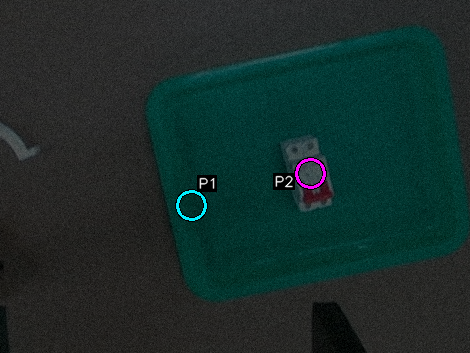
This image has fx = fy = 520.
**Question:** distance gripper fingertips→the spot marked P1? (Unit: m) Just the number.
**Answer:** 0.448

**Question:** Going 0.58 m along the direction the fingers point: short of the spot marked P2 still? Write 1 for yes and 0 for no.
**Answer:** 0

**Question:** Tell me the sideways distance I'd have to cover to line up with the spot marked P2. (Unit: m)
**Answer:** right 0.136

